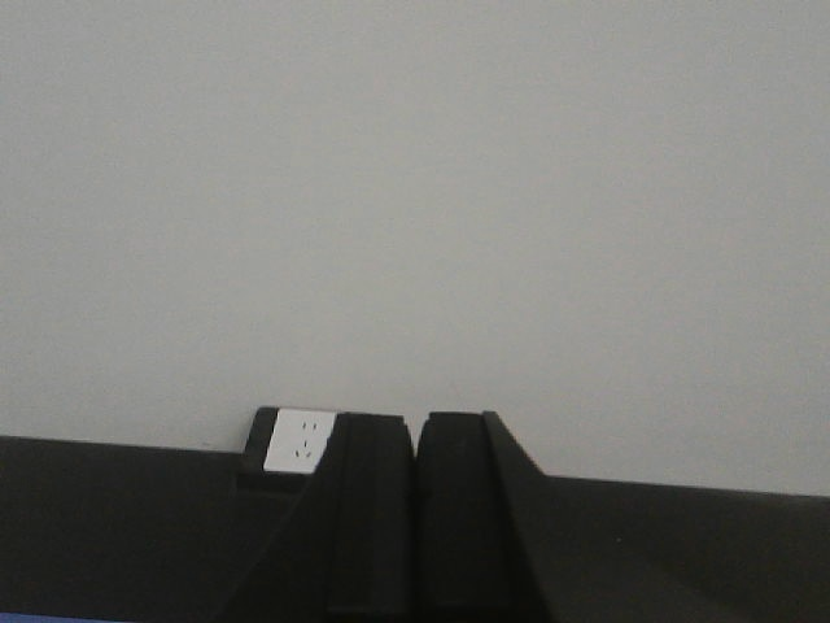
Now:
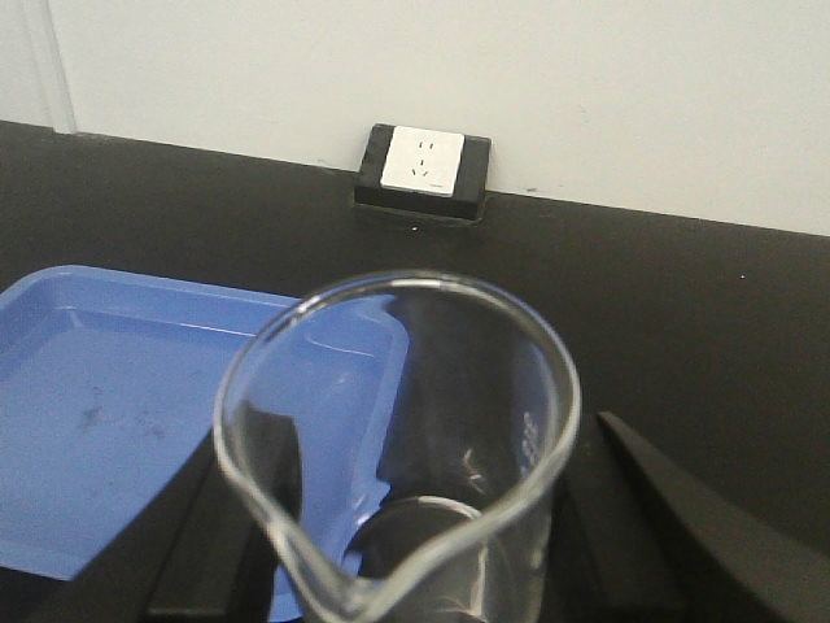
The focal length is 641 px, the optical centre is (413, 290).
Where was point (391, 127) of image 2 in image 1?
[275, 410]
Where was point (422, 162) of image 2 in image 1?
[305, 444]
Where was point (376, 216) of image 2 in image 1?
[259, 503]
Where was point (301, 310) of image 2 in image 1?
out of view
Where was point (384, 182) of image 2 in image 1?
[267, 466]
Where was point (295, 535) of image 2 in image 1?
out of view
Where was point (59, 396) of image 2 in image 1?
out of view
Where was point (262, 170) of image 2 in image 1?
[144, 460]
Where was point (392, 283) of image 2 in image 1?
out of view
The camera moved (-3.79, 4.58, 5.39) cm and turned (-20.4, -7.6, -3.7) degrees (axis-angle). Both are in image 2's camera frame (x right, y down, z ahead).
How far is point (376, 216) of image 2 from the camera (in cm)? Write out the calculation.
In image 1: (259, 503)
Lens distortion: small
Corrected for the turn = (259, 503) rotated by (20.4, 7.6, 3.7) degrees = (347, 258)
Shift in y = 258 − 216 = 42 px
Pixels from centre = 258 − 290 = -32 px
Depth = (focal length × move down − pixels from centre × move ahead) ÷ shift = (641 × 4.58 − (-32) × 5.39) ÷ 42 = (2935.78 − (-172.48)) ÷ 42 = 3108.26 ÷ 42 = 74.0 cm
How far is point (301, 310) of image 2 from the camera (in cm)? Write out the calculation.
In image 1: out of view, so can't triangulate
Depth by eye ≈ 11.9 cm
